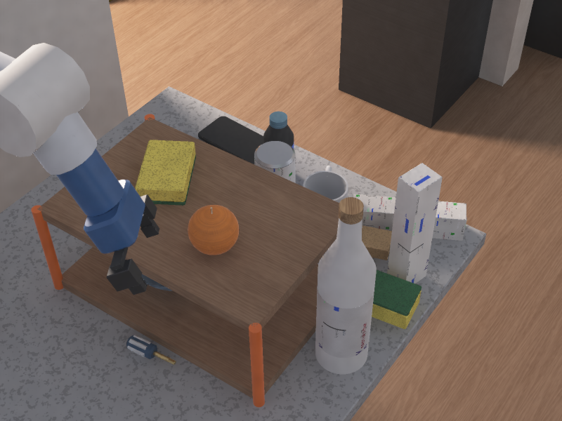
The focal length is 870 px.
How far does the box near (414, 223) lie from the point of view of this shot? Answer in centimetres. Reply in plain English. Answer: I'd estimate 123 cm.
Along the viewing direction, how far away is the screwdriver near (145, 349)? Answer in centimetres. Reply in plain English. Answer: 124 cm from the camera.
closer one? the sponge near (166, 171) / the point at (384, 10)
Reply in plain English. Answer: Pretty sure it's the sponge near (166, 171).
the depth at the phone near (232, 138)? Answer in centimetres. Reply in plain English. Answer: It's about 159 cm away.
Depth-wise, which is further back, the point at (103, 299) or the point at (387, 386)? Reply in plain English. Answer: Farther: the point at (387, 386)
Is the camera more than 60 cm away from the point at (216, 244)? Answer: Yes.
